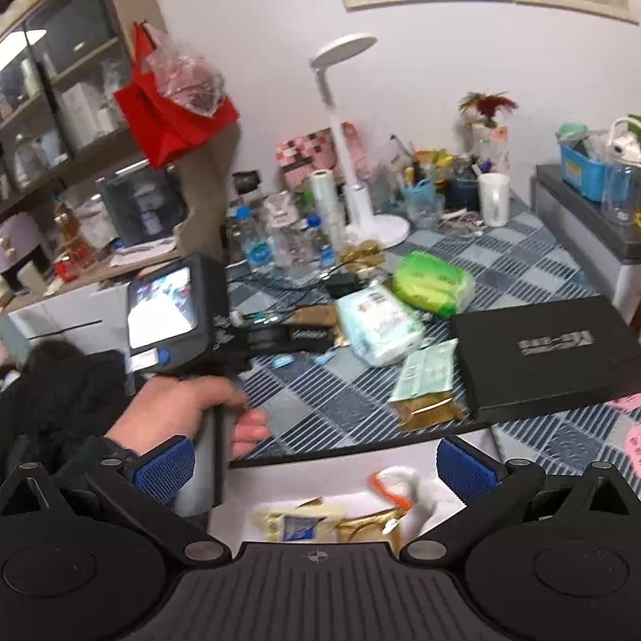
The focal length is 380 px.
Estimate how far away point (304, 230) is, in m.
0.794
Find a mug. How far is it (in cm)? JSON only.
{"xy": [495, 186], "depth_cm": 76.8}
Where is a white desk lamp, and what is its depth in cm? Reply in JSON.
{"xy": [391, 229], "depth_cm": 90.7}
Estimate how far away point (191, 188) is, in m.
0.968
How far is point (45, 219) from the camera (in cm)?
114.7
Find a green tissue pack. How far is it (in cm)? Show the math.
Pixel: (430, 284)
Opposite edges: (396, 268), (470, 303)
Span in pixels = sqrt((470 - 396)**2 + (303 - 268)**2) = 82 px
Actual span ~ 14.8 cm
Depth = focal length * actual span / span in pixels = 380 * 14.8 / 82 = 68.6 cm
